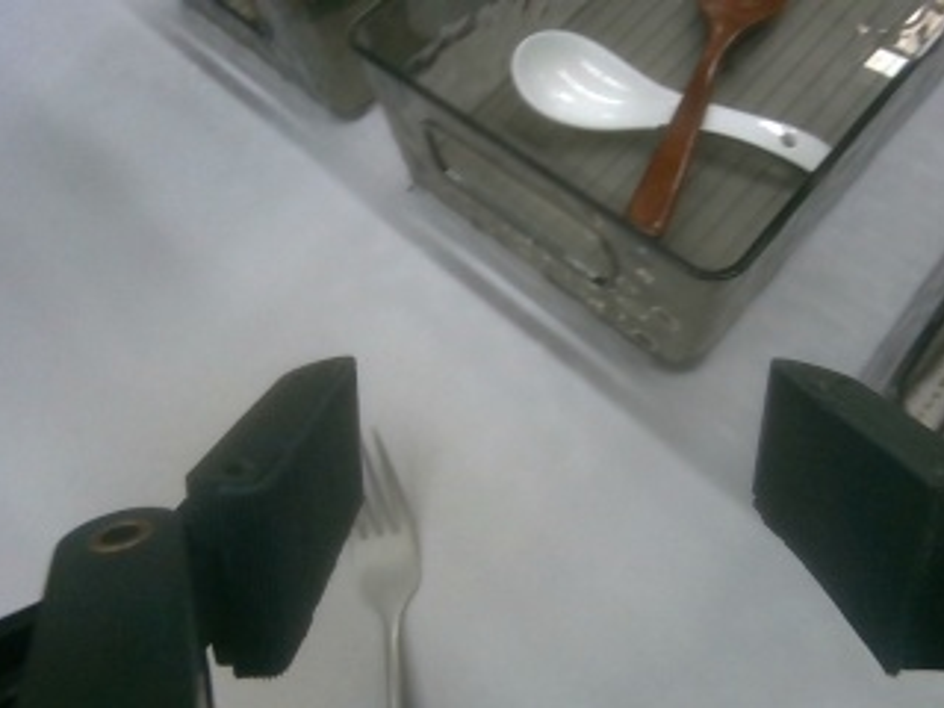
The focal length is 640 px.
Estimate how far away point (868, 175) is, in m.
0.252
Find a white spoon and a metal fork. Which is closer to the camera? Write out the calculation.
White spoon: pixel (582, 87), depth ≈ 26.6 cm
Metal fork: pixel (384, 538), depth ≈ 22.8 cm
Compare the depths: 22.8 < 26.6
Closer to the camera: metal fork
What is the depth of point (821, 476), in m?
0.083
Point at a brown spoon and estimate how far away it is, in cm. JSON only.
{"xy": [659, 184], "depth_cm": 23.5}
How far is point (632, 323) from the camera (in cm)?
22.4
